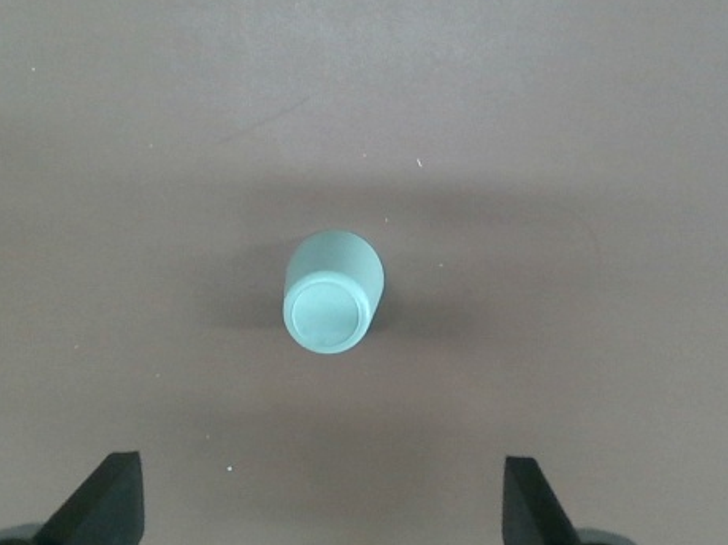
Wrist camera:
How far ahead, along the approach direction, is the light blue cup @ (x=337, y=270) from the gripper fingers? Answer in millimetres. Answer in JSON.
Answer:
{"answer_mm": 236}
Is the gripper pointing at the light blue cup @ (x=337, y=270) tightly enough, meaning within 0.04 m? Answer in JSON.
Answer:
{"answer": true}
